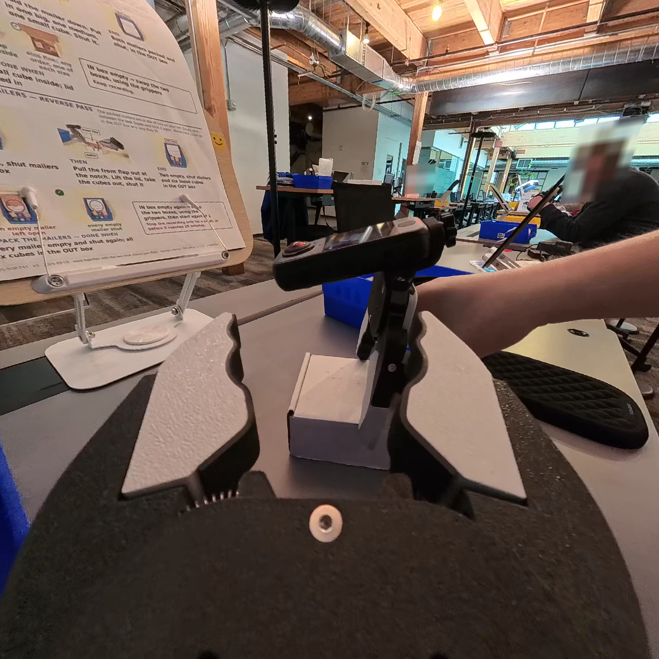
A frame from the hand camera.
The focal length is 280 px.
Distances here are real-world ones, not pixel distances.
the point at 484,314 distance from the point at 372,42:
674.0 centimeters
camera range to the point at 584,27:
363.1 centimeters
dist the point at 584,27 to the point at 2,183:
627.1 centimeters
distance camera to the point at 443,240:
18.6 centimeters
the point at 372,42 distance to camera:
475.8 centimeters
